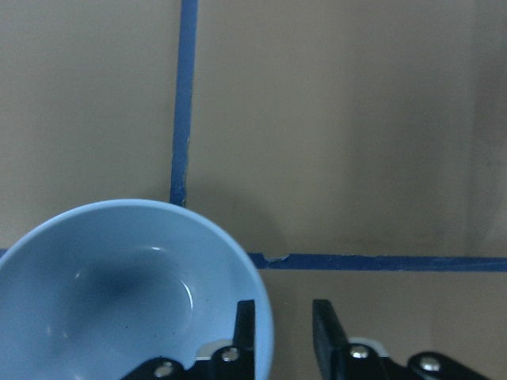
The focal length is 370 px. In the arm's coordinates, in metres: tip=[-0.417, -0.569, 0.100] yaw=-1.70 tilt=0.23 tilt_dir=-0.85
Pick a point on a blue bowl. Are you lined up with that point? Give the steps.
Blue bowl: pixel (115, 285)
Spot straight below the gripper: (253, 283)
Offset right in the picture ≈ -0.088 m
Offset up in the picture ≈ 0.005 m
Picture right, in the arm's axes = (cos(yaw), sin(yaw)) = (cos(-1.70), sin(-1.70)) = (-0.129, -0.992)
Picture up, in the arm's axes = (-sin(yaw), cos(yaw)) = (0.992, -0.129)
Move = offset right × picture right + offset up × picture up = -0.088 × (-0.129, -0.992) + 0.005 × (0.992, -0.129) = (0.016, 0.087) m
New position = tip + move = (-0.417, -0.569) + (0.016, 0.087) = (-0.401, -0.482) m
Distance to move = √(0.016² + 0.087²) = 0.088 m
Lined up (within 0.02 m)? 0.088 ≥ 0.02, so no
